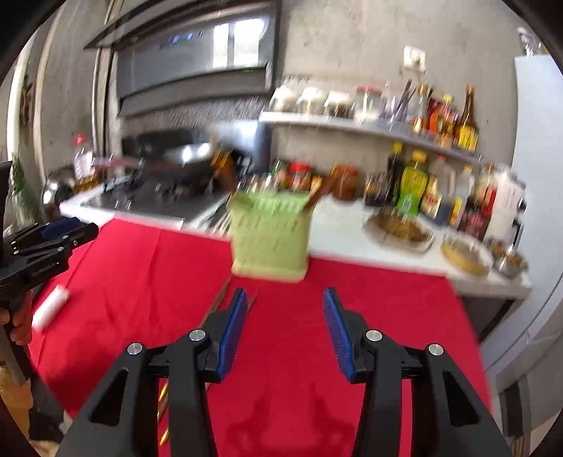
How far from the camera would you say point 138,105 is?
75.6 centimetres

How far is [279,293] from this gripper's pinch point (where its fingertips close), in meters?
0.243

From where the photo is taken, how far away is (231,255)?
1.475 feet

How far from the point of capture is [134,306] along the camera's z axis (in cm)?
29.9

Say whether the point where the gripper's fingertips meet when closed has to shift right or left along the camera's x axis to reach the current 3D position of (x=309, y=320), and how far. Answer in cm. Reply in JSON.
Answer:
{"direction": "right", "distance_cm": 3.8}

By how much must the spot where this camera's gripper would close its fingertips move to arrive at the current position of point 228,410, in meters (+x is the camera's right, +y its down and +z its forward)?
(-0.066, 0.161, 0.058)

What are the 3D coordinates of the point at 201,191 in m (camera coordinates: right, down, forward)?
(-0.298, -0.174, 0.726)

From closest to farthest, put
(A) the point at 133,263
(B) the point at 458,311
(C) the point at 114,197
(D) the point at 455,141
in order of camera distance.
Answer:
(B) the point at 458,311 → (A) the point at 133,263 → (D) the point at 455,141 → (C) the point at 114,197

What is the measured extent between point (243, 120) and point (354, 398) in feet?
2.973

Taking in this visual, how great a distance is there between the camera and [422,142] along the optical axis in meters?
0.539

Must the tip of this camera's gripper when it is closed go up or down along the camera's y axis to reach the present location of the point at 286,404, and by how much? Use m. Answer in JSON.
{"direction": "down", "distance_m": 0.157}

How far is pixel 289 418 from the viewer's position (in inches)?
7.29

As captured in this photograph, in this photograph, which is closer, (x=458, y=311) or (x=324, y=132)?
(x=458, y=311)

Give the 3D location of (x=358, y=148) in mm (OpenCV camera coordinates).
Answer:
(274, -340, 720)

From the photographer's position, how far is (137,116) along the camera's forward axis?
2.699 ft

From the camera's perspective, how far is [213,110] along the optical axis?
2.489 feet

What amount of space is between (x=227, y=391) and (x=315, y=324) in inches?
6.40

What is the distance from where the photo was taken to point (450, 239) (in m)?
0.491

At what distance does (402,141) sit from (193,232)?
0.742 meters

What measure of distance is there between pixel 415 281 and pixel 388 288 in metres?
0.079

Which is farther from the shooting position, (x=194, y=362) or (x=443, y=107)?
(x=443, y=107)

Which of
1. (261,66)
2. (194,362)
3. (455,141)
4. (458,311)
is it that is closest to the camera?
(194,362)

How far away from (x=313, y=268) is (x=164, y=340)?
0.996 ft

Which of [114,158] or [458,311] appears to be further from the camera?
[114,158]

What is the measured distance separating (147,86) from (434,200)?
132.6 cm

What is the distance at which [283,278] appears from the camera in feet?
1.300

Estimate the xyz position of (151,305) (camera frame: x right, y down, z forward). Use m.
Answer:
(-0.225, 0.112, 0.307)
